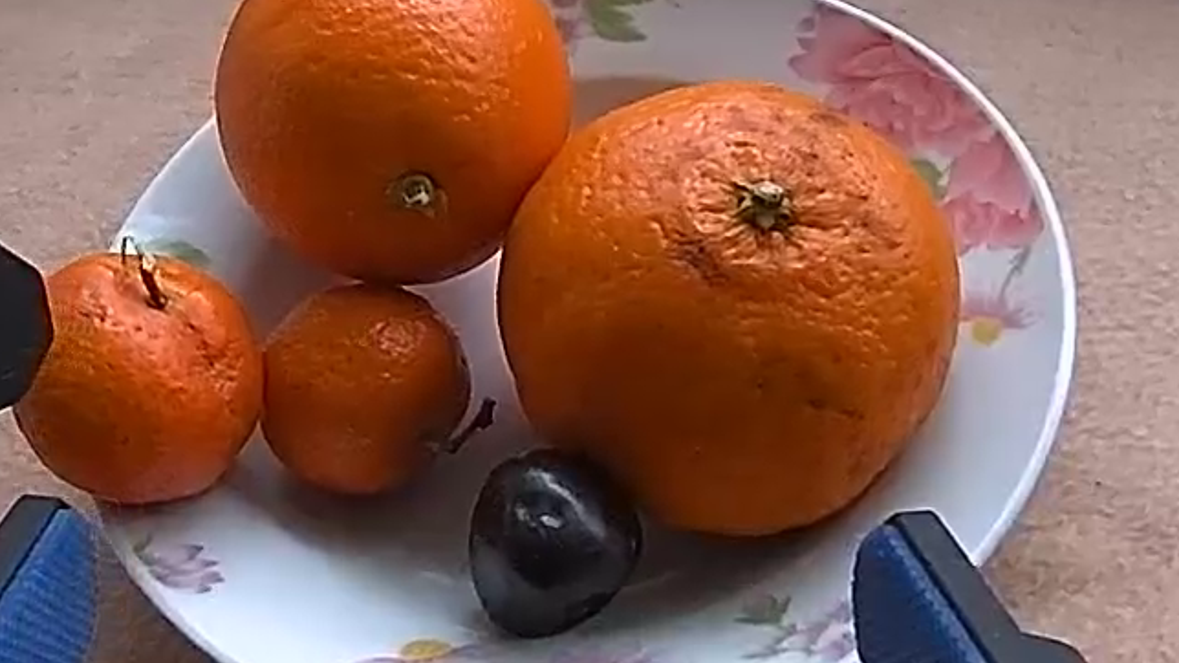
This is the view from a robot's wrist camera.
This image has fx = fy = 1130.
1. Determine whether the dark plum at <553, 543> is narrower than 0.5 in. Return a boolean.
False
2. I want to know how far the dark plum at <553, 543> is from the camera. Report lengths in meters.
0.151 m.
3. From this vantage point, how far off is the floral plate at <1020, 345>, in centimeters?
16.5 cm.
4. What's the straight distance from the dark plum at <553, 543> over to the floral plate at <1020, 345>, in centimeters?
8.2 cm.
